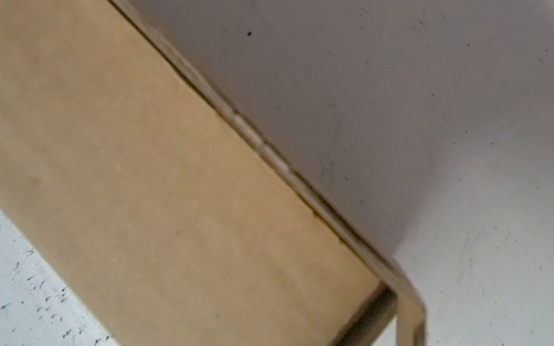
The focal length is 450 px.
1. Where along the depth axis is the spot at pixel column 280, row 62, counting from the camera?
290 millimetres.
2. What's the depth of the spot at pixel column 429, row 122 in this frame?
264 millimetres.
3. Distance from the spot at pixel column 550, row 16 to the spot at pixel column 475, row 44?
53 millimetres.
4. What's the length of the vector from the spot at pixel column 526, row 247 to the spot at pixel column 429, row 122?
90 millimetres.
